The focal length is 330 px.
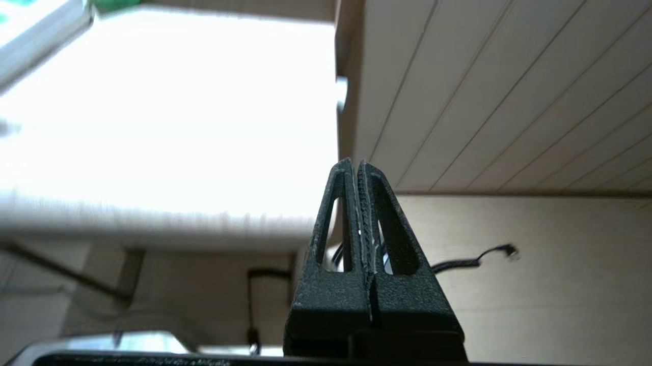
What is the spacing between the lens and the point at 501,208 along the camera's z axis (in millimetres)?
1196

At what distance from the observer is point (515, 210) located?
1.196 meters

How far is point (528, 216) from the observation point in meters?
1.189

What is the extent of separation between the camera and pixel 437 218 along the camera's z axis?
1.132 metres

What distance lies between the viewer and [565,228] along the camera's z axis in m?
1.179

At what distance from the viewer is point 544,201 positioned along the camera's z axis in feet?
4.013

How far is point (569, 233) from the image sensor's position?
1169 mm
